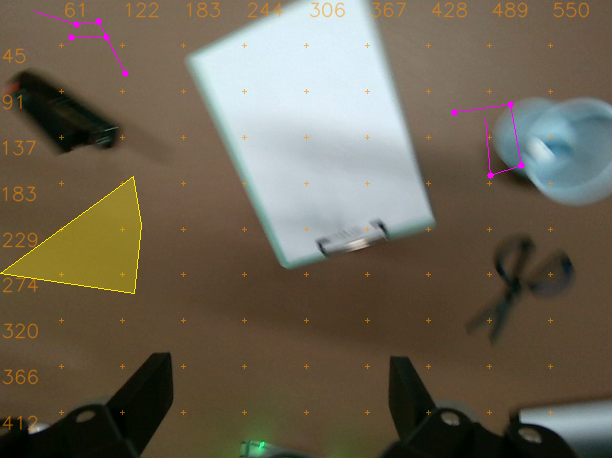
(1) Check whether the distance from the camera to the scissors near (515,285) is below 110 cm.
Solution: yes
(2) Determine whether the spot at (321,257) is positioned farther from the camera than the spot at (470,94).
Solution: yes
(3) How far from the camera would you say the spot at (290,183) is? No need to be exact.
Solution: 50 cm.
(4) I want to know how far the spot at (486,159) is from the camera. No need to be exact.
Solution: About 46 cm from the camera.
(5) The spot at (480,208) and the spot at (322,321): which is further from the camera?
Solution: It would be the spot at (322,321).
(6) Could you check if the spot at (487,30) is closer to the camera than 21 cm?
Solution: no
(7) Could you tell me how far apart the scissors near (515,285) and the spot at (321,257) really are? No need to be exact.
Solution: Around 27 cm.
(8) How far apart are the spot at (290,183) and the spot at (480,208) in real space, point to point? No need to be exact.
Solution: It comes to 25 cm.
